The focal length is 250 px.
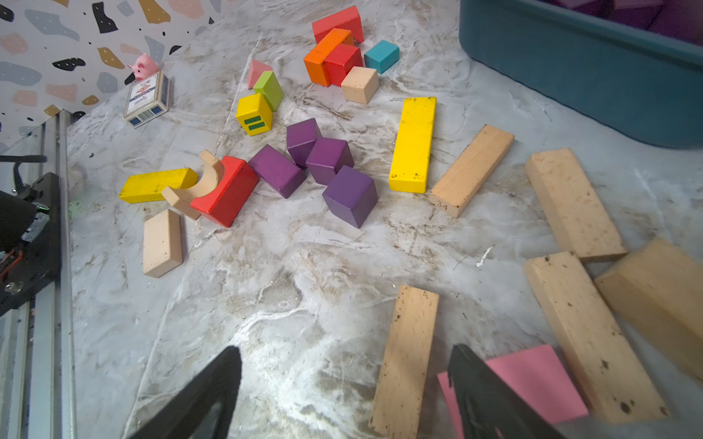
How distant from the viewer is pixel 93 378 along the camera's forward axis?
20.3cm

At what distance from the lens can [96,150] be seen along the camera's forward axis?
37.8 centimetres

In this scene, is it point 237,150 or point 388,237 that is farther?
point 237,150

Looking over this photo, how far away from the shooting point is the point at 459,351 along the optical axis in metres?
0.09

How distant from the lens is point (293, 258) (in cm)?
20.5

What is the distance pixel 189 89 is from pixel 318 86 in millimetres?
233

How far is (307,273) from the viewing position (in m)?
0.20

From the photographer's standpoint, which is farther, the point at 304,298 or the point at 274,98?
the point at 274,98

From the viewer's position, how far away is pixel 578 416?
11.3cm

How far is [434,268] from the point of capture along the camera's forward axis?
0.567 ft

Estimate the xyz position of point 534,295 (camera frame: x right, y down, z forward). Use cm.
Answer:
(11.6, 4.4, 15.1)

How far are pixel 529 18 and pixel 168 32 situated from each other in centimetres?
64.1

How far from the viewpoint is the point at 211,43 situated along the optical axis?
0.44 metres

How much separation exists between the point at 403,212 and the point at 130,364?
0.821 feet

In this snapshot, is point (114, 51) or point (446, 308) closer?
point (446, 308)

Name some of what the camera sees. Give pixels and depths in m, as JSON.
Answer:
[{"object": "small yellow cube", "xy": [253, 113], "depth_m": 0.269}]

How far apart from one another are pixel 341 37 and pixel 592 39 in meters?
0.23

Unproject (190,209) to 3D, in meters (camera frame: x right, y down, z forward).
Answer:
(-0.154, -0.008, 0.244)
